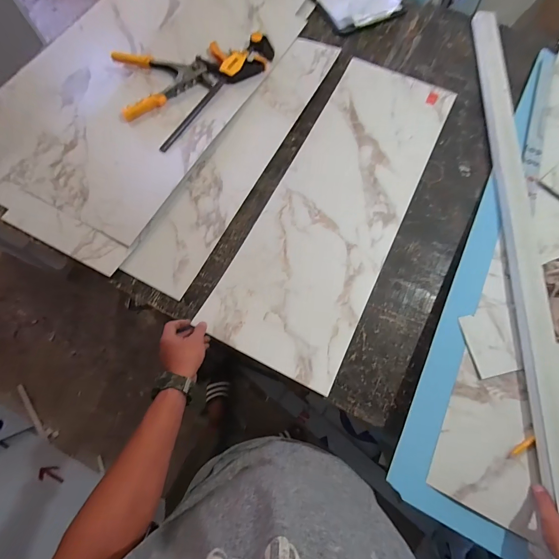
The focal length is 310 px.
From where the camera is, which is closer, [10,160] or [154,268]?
[154,268]

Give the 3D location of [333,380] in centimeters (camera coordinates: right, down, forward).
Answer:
(10.3, 19.5, 60.5)

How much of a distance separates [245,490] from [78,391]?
137.2 centimetres

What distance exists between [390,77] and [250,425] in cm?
135.1

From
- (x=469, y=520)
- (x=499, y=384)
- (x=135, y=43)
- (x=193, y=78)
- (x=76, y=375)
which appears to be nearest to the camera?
(x=469, y=520)

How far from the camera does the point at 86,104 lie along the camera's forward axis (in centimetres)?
84.4

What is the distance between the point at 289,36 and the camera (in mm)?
942

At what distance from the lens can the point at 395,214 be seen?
2.410 feet

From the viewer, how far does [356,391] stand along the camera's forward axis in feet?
1.980

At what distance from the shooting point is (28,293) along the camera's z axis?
1.611 meters

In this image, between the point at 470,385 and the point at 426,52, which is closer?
the point at 470,385

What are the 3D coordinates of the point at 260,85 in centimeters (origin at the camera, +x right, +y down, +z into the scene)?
(-5.4, -53.0, 87.0)

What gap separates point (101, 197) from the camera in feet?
2.456

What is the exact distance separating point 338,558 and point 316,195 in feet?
2.174

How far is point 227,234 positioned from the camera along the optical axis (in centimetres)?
72.3

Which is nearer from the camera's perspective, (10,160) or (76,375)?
(10,160)

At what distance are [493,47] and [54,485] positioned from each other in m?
2.079

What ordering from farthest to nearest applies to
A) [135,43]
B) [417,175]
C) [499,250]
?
[135,43] → [417,175] → [499,250]

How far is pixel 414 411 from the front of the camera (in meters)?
0.549

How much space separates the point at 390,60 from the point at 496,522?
111.1 cm

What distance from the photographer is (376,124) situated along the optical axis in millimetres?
839

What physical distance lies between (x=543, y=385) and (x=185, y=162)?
0.890 m

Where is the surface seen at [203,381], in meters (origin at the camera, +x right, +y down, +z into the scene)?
(-0.338, 0.452, 1.378)
